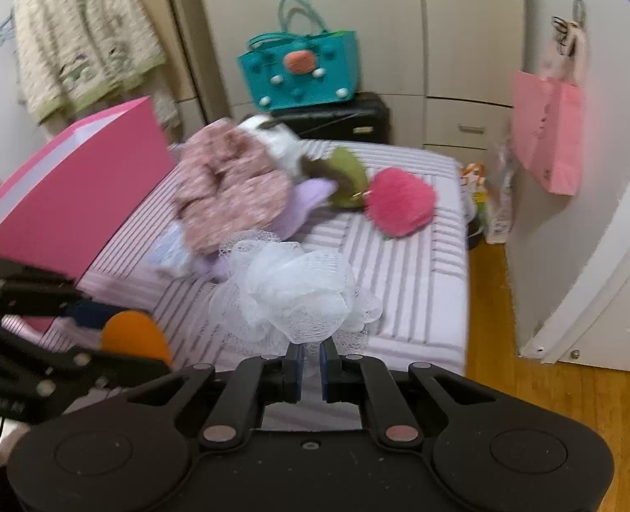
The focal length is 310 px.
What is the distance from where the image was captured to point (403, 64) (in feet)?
2.648

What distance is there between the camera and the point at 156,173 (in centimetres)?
34.5

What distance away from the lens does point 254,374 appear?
9.8 cm

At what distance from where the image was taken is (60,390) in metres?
0.080

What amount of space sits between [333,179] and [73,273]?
0.264 metres

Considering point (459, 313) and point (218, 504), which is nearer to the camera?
point (218, 504)

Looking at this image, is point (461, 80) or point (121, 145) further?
point (461, 80)

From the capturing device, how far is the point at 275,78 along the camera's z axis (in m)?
0.739

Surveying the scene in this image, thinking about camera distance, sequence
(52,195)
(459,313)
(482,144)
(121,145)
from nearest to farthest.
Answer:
(459,313)
(52,195)
(121,145)
(482,144)

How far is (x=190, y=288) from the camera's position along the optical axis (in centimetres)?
22.0

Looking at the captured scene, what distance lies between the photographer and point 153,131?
324 mm

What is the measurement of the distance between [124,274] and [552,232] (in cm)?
88.6

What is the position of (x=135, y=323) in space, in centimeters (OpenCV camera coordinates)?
(-9.6, 3.5, 14.3)

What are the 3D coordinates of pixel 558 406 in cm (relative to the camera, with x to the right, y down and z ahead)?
(72.4, 42.7, 61.4)

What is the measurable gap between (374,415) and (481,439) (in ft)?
0.088

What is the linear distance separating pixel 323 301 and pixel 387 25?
3.119 ft

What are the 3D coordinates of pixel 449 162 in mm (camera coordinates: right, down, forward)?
(150, -105, 311)

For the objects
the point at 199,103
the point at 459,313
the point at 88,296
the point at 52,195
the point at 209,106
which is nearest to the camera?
the point at 88,296

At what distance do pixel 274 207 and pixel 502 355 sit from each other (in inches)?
34.96

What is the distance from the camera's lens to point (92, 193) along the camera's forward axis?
0.252 meters

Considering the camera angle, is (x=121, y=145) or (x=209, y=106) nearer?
(x=121, y=145)

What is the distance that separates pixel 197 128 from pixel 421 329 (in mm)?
1318

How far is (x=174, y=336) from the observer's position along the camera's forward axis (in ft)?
0.625
